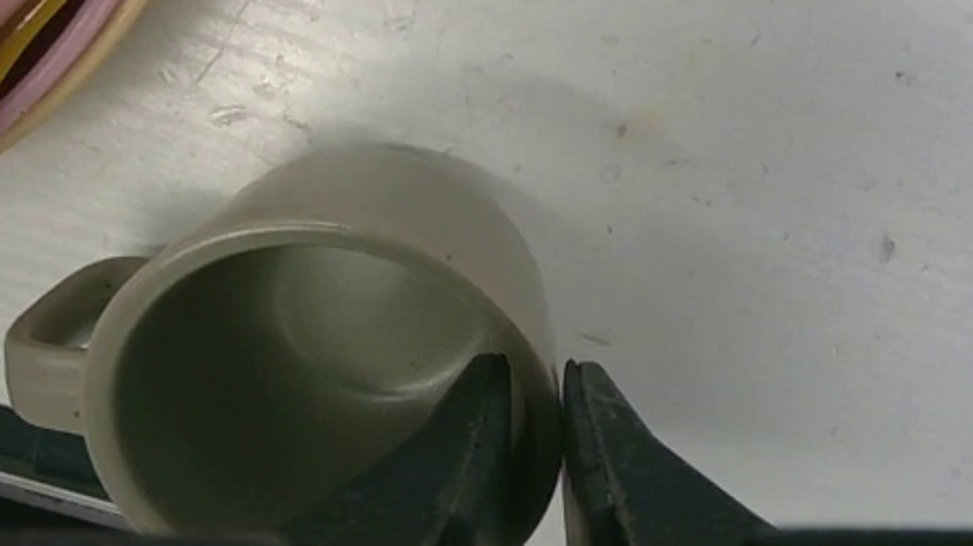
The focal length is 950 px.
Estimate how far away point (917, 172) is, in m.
0.173
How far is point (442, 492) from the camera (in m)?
0.089
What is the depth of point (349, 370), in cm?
17.9
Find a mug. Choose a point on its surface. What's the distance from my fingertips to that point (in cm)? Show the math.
Where the fingertips would meet: pixel (533, 373), depth ≈ 14.9 cm
Mug: pixel (286, 336), depth ≈ 17.3 cm
Forward = object depth - fingertip depth = 17.3 - 14.9 = 2.4 cm
Right of the fingertips ≈ -4.6 cm
Down from the fingertips ≈ -0.4 cm
Total distance = sqrt(forward^2 + right^2 + down^2) = sqrt(2.4^2 + (-4.6)^2 + (-0.4)^2) = 5.2 cm
